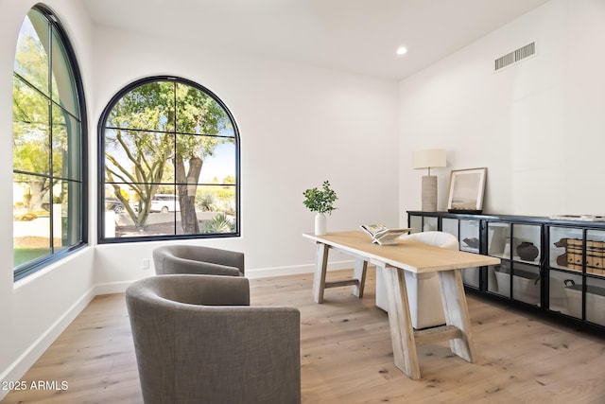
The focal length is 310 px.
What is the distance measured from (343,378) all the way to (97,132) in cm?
353

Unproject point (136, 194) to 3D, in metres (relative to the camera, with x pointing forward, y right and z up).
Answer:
(3.77, -1.99, 0.09)

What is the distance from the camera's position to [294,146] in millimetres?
4406

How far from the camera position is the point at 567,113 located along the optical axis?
116 inches

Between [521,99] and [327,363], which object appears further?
[521,99]

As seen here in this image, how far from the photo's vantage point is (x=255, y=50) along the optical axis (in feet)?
13.3

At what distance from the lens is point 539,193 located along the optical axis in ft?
10.4

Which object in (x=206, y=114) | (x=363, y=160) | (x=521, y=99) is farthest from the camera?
(x=363, y=160)

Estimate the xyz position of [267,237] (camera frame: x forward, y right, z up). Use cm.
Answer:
(425, -48, -49)

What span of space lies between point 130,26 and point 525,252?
15.4 feet

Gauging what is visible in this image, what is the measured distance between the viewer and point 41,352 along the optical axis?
219 cm

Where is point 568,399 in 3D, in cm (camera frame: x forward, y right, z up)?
(170, 144, -107)

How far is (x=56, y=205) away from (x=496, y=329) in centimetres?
390

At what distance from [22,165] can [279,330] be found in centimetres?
220

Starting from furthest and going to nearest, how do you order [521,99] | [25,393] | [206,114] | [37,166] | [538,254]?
[206,114] > [521,99] > [538,254] > [37,166] > [25,393]

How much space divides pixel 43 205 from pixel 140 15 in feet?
7.09

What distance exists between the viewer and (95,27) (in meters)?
3.48

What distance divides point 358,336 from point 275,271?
198 cm

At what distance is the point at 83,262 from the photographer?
10.2 feet

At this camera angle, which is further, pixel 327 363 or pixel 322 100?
pixel 322 100

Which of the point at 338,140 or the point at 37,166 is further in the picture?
the point at 338,140

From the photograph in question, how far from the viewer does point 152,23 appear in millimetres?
3430

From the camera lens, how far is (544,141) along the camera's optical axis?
3.13 metres
